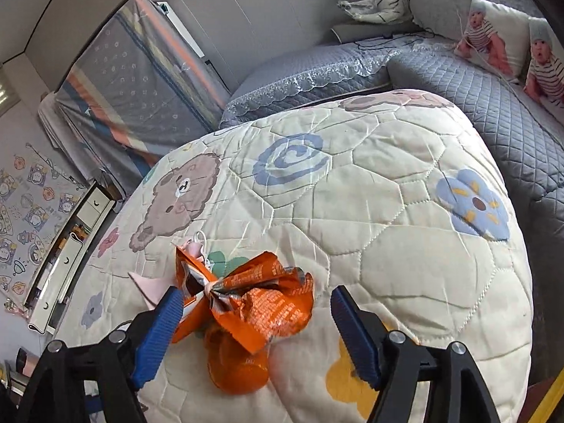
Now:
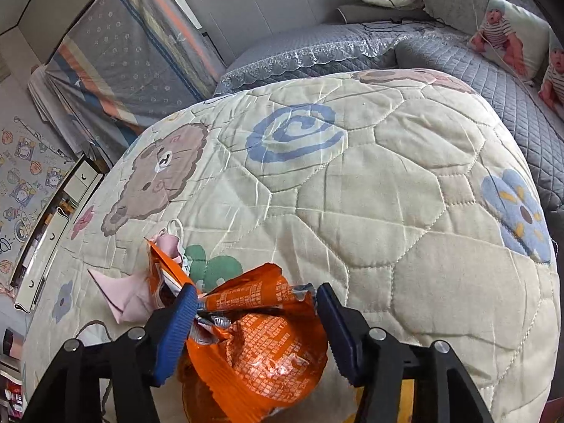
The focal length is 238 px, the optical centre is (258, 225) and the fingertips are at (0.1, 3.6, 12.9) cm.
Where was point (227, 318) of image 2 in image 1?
[239, 293]
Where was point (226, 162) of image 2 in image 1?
[237, 187]
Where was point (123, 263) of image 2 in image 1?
[153, 272]
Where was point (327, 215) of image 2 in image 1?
[314, 221]
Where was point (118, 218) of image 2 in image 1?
[145, 236]
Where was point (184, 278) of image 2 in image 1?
[207, 273]
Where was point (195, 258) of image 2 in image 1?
[216, 261]
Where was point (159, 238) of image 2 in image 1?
[187, 246]
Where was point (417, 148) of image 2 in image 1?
[384, 163]
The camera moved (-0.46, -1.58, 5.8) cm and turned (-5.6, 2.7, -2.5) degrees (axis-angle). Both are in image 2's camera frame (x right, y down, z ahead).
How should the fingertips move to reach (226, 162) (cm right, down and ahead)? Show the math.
Match in image 1: (237, 187)
Lens distortion: small
Corrected for the turn = (237, 187) rotated by (5.6, -2.7, 2.5) degrees = (227, 161)
Parallax in x = 227 − 226 = 1 px, too small to triangulate
Estimated depth ≈ 25.6 cm
Right of the camera ≈ -3.5 cm
Down from the camera ≈ -7.0 cm
From the fingertips = (right, down, depth) − fingertips = (-3.5, -7.0, 25.6) − (0.1, 3.6, 12.9) = (-3.6, -10.6, 12.7) cm
Between the fingers? no
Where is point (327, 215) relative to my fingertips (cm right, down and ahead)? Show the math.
Match in image 1: (314, 221)
Lens distortion: small
Corrected for the turn = (314, 221) rotated by (5.6, -2.7, 2.5) degrees = (303, 200)
Parallax in x = 303 − 327 = -24 px
Pixels from centre = 303 − 258 = 45 px
Depth = (focal length × move right − pixels from centre × move ahead) / parallax = (238 × (-0.46) − 45 × 5.8) / (-24) = (-109.48 − 261) / (-24) = -370.48 / (-24) = 15.4 cm
Right of the camera = (x − centre x) × depth / focal length = (327 − 258) × 15.4 / 238 = 4.5 cm
Down from the camera = (y − centre y) × depth / focal length = (215 − 225) × 15.4 / 238 = -0.6 cm
From the fingertips = (right, down, depth) − fingertips = (4.5, -0.6, 15.4) − (0.1, 3.6, 12.9) = (4.4, -4.2, 2.5) cm
Between the fingers? no
